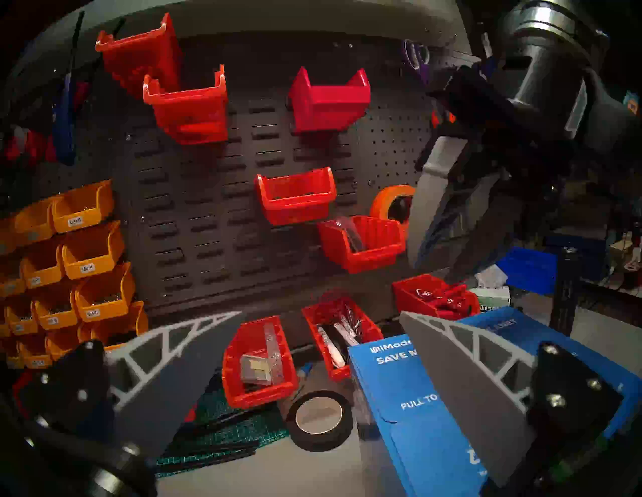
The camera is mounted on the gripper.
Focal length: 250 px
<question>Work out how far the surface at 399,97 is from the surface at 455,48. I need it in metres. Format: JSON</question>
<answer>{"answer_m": 0.416}</answer>
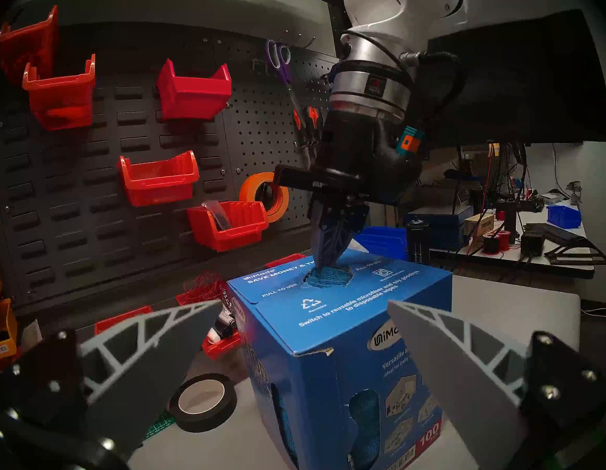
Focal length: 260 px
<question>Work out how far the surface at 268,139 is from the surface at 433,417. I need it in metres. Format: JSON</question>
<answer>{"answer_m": 0.633}</answer>
